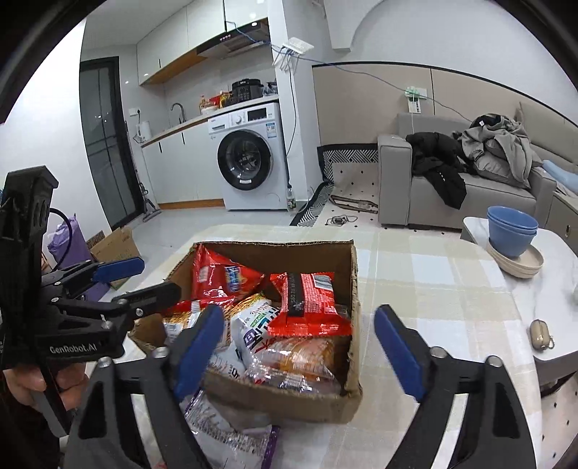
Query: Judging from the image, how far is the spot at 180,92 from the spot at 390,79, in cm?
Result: 243.2 centimeters
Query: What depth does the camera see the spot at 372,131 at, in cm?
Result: 176.8 centimeters
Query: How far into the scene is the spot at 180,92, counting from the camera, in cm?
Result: 198.2 centimeters
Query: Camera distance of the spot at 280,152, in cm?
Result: 166.2 centimeters
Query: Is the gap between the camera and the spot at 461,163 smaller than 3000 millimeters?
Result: Yes
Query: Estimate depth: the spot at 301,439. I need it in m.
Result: 0.164 meters
